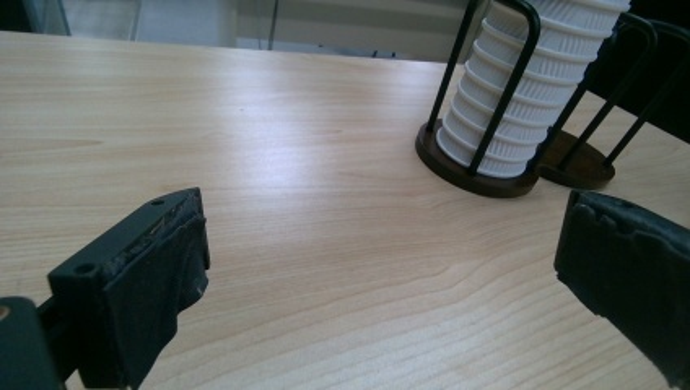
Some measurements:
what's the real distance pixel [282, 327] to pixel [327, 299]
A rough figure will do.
about 3 cm
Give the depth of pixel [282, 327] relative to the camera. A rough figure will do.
about 16 cm
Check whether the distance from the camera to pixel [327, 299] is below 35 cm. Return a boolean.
true
